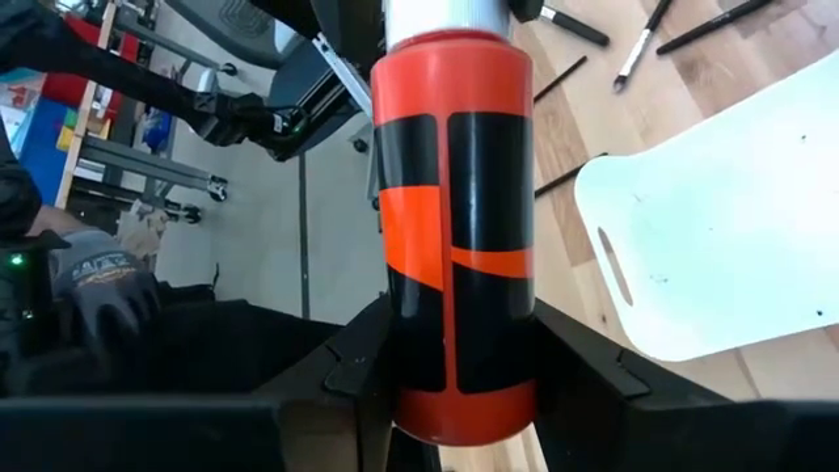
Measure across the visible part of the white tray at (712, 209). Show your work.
Actual span ~ 15.7 cm
Opposite edges: (705, 122), (783, 334)
Span in the image = sqrt((783 - 705)**2 + (334 - 122)**2) = 226 px
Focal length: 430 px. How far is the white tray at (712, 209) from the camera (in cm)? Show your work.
Distance = focal length * actual span / span in the image = 430 * 15.7 / 226 = 29.9 cm
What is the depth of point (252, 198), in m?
2.988
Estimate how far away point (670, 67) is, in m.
0.347
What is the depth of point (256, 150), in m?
3.138
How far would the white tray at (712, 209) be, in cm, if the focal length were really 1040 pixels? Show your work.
Distance = focal length * actual span / span in the image = 1040 * 15.7 / 226 = 72.2 cm
